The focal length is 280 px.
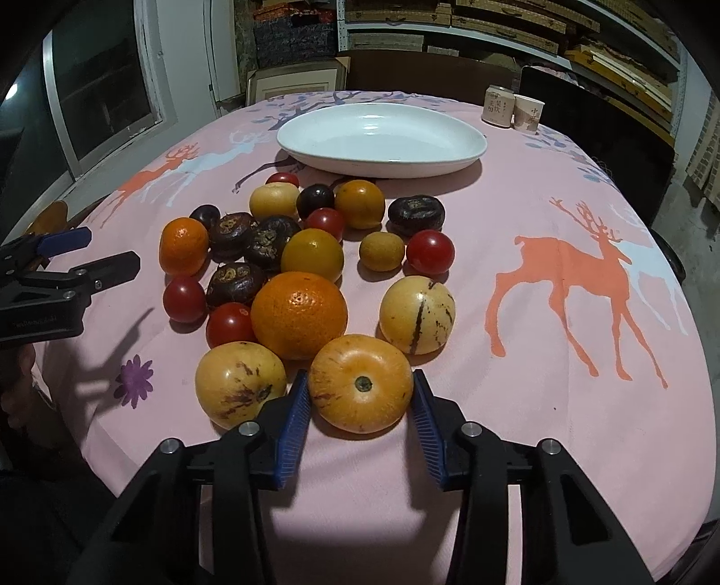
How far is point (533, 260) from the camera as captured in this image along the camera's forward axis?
0.612ft

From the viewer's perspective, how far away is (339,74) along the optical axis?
3.485 feet

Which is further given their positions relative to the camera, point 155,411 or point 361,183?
point 361,183

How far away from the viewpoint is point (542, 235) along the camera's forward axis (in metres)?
0.208

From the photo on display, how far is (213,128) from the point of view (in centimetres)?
43.6

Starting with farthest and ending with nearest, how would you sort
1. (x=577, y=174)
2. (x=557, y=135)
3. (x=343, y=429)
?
(x=557, y=135) > (x=577, y=174) > (x=343, y=429)

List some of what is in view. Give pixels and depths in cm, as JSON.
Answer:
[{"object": "pale striped fruit", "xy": [417, 314], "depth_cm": 12.7}, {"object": "white oval plate", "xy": [383, 140], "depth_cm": 32.0}, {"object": "orange-yellow round fruit", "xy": [360, 383], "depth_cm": 10.4}, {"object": "yellow streaked fruit", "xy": [241, 384], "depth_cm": 9.8}]

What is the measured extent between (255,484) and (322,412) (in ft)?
0.157

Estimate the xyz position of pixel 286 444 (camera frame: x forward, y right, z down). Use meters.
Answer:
(0.076, -0.023, 0.042)

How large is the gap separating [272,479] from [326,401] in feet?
0.145

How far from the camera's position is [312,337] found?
11.8 cm

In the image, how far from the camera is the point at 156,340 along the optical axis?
0.144 metres

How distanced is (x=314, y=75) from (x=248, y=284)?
1563 mm

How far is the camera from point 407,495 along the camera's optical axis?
0.097m

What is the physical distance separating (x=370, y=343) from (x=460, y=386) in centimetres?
5.6

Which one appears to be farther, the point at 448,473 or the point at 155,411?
the point at 155,411

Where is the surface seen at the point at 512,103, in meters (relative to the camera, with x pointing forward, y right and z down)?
(0.393, 0.310, -0.421)

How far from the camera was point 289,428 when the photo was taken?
0.266 ft
